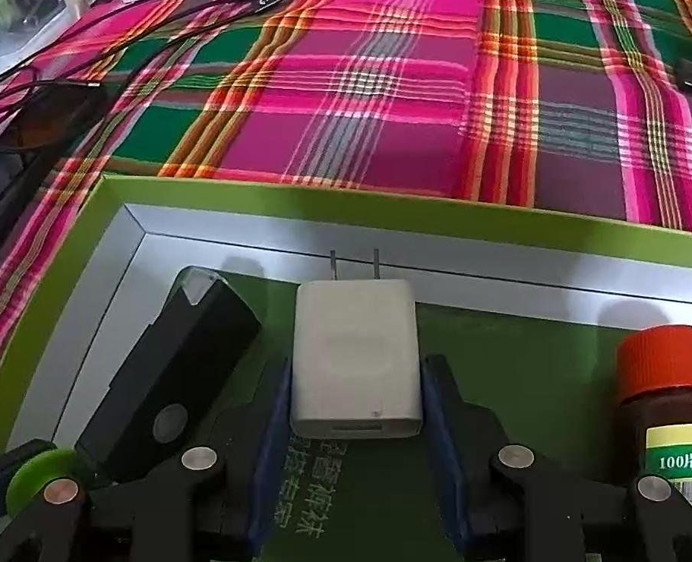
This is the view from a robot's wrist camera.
Give the 3D distance separating the red cap at (671, 388) and the white plug charger at (355, 358).
(A) 5 inches
(B) 3 inches
B
Between pixel (620, 123) and the red cap at (671, 388), what's closest to the camera?
(A) pixel (620, 123)
(B) the red cap at (671, 388)
B
From this vantage point, how far off is the white plug charger at (355, 358)?
(A) 3 inches
(B) 5 inches
(C) 2 inches
B
Is pixel (293, 505) at a shallower depth than pixel (457, 52)?
(A) Yes
(B) No
A
